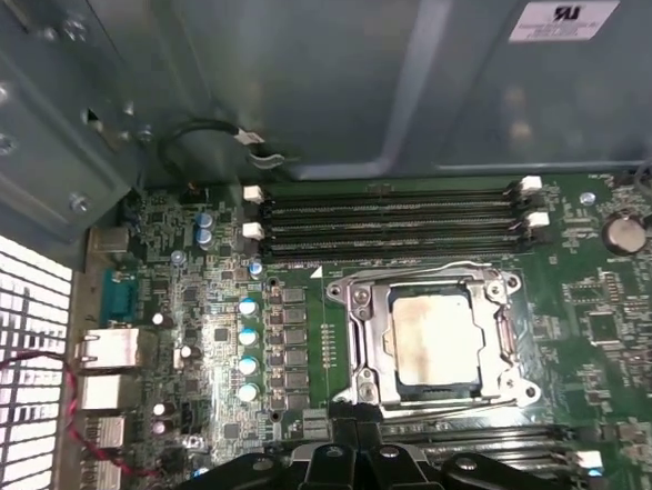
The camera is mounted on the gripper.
(1) What depth would a depth sensor at the camera report for the green motherboard at x=595, y=317?
1. 0.088 metres
2. 0.143 metres
3. 0.230 metres
Solution: 3. 0.230 metres
(2) What is the depth value of the cpu at x=431, y=338?
1. 0.123 metres
2. 0.217 metres
Solution: 2. 0.217 metres
(3) Which one's further back, the surface at x=198, y=253 or the surface at x=457, y=461?
1. the surface at x=457, y=461
2. the surface at x=198, y=253
Solution: 2. the surface at x=198, y=253
(4) Let me know the depth of the surface at x=213, y=157.
1. 0.478 metres
2. 0.220 metres
3. 2.258 metres
4. 1.038 metres
Solution: 2. 0.220 metres
(5) Is the surface at x=385, y=177 or the surface at x=475, y=488 the nearer one?
1. the surface at x=475, y=488
2. the surface at x=385, y=177
Solution: 1. the surface at x=475, y=488
(6) Find the depth of the surface at x=178, y=329.
1. 0.223 metres
2. 0.366 metres
Solution: 1. 0.223 metres
(7) Are the camera and the surface at x=590, y=423 separated by more than 0.4 metres?
1. No
2. Yes
Solution: 1. No
